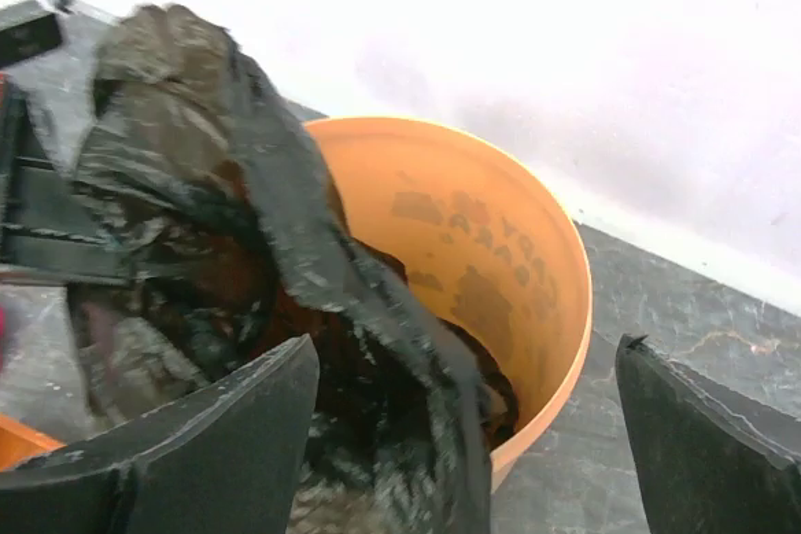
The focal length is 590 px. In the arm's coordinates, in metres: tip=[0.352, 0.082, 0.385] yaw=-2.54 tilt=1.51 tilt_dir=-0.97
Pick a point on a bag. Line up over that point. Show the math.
Bag: at (202, 183)
Going straight down, the gripper lands at: (446, 447)
Error right in the picture ≈ -0.127 m
Error up in the picture ≈ 0.142 m
Picture right, in the arm's axes = (cos(yaw), sin(yaw)) = (cos(-2.54), sin(-2.54)) = (-0.824, -0.566)
Picture up, in the arm's axes = (-sin(yaw), cos(yaw)) = (0.566, -0.824)
Move = error right × picture right + error up × picture up = -0.127 × (-0.824, -0.566) + 0.142 × (0.566, -0.824) = (0.185, -0.045) m
Goal = tip + move = (0.352, 0.082) + (0.185, -0.045) = (0.537, 0.037) m
Length of the move = √(0.185² + (-0.045)²) = 0.190 m
Lined up to begin with (within 0.02 m)? 0.190 ≥ 0.02, so no
